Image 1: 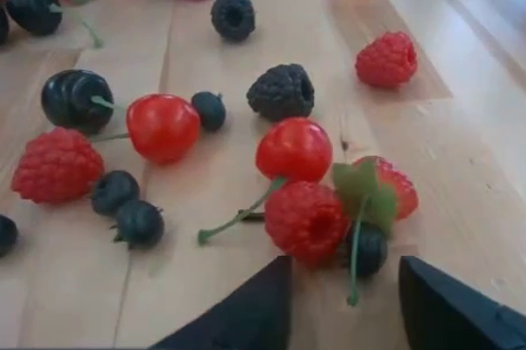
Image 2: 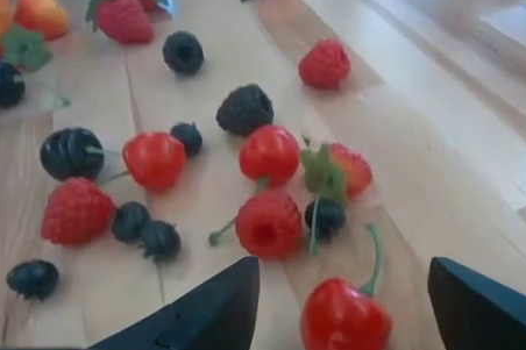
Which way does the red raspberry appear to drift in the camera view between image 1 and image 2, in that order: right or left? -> Left.
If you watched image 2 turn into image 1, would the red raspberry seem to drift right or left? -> Right.
